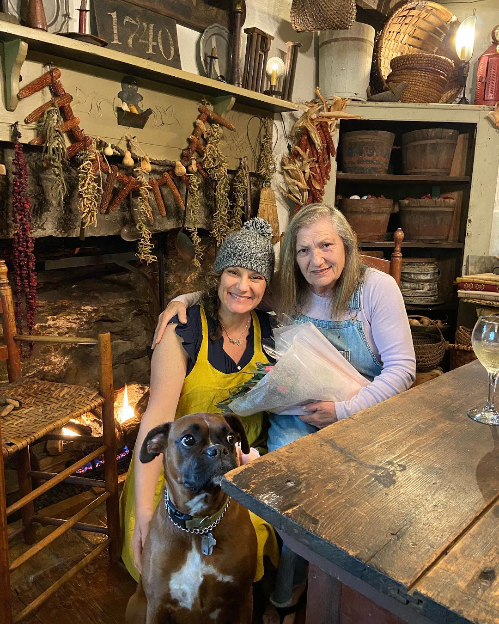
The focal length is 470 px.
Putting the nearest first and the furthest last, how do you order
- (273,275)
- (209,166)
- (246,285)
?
(246,285)
(273,275)
(209,166)

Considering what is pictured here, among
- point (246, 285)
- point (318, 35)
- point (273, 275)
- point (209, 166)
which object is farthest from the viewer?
point (318, 35)

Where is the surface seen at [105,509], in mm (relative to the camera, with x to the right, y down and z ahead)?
(-662, 904, 2137)

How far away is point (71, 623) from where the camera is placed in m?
1.52

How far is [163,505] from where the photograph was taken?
1154mm

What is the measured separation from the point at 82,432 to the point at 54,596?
753mm

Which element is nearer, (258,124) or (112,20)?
(112,20)

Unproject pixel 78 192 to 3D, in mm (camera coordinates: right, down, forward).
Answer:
(-710, -496, 1934)

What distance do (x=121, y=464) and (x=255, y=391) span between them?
4.75 ft

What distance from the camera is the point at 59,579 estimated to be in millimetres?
1583

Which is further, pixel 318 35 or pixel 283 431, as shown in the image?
pixel 318 35

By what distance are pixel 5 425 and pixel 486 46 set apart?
3.97 meters

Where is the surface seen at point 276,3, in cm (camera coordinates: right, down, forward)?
(17, -186, 282)

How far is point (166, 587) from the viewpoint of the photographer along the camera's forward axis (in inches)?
43.4

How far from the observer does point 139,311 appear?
2598 millimetres

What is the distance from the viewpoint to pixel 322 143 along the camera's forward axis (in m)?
2.89

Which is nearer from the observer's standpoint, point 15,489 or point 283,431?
point 283,431

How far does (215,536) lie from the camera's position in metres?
1.10

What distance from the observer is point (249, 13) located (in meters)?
2.68

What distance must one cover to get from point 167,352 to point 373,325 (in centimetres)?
70

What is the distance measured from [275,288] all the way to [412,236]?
1863 millimetres

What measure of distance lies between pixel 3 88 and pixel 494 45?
323 centimetres

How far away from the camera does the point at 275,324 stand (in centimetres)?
172
